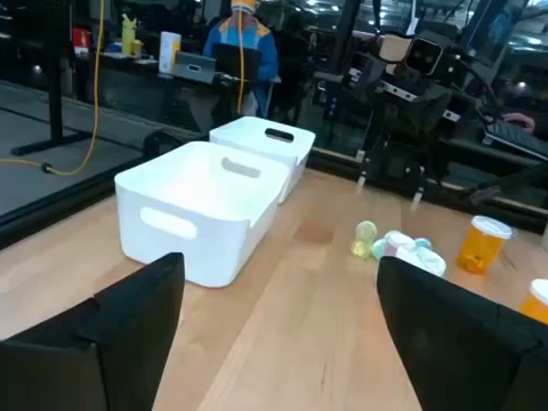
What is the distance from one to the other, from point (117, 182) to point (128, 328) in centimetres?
29.1

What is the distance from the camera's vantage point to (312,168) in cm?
76.3

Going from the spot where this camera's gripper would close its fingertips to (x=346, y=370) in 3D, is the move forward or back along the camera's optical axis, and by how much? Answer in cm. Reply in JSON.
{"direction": "forward", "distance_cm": 19.0}

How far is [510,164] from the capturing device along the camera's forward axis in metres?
0.978

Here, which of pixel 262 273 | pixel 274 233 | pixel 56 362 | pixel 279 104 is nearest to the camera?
pixel 56 362

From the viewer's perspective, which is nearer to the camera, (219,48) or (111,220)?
(111,220)

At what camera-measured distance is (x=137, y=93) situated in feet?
11.163

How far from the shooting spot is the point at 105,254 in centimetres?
36.4

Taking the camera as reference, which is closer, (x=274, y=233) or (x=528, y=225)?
(x=274, y=233)

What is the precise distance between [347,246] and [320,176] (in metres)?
0.262

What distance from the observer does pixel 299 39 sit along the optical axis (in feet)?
9.236

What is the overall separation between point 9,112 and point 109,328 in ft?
13.052

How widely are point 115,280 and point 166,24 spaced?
299.6 cm

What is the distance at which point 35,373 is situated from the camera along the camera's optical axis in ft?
0.143

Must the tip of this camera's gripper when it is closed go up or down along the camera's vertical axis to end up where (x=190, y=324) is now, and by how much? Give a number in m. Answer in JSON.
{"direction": "down", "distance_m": 0.080}

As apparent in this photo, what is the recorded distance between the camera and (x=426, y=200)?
0.721 metres

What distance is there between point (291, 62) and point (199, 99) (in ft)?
3.230

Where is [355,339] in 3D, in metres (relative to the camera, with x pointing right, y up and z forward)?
(0.072, -0.120, 0.334)

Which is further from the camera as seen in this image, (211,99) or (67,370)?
(211,99)

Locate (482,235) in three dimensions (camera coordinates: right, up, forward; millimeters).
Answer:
(258, -38, 475)

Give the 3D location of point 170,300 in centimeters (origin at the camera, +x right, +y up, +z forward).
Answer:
(-2.6, -2.4, 9.2)

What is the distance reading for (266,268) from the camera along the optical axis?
405mm

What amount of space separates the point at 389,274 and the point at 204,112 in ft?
7.554

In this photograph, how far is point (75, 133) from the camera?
9.783 feet

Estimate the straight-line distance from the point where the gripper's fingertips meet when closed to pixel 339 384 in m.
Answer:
0.217

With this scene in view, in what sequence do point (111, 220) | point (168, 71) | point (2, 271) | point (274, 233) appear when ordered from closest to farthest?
1. point (2, 271)
2. point (111, 220)
3. point (274, 233)
4. point (168, 71)

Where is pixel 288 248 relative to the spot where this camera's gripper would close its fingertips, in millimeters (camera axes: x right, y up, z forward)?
(14, -32, 343)
